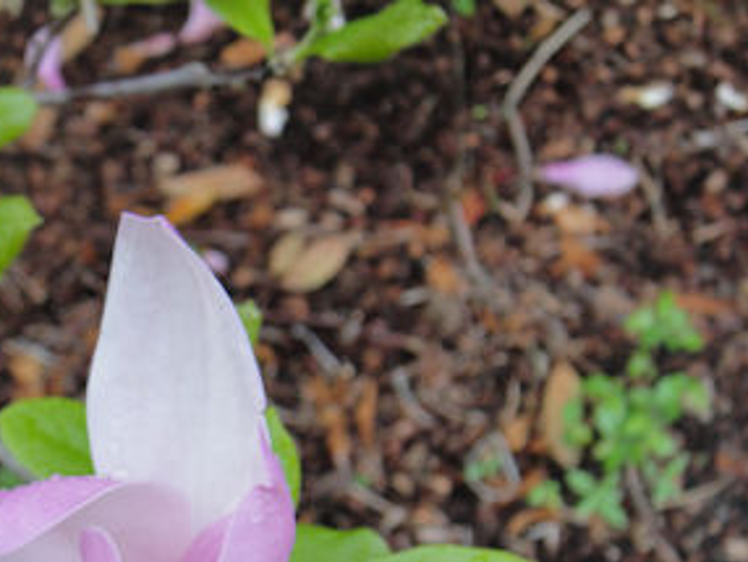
The estimated depth of the pink and white petal at column 173, row 377 from the camera is 31.0 cm.
The real-world width of the pink and white petal at column 173, row 377 is close to 3.1 cm.
The physical width of the thin twig at column 153, row 84 comes out to 0.5 cm.
The distance from the pink and white petal at column 173, row 377 to the thin twig at column 153, row 84 is 20.0 cm.
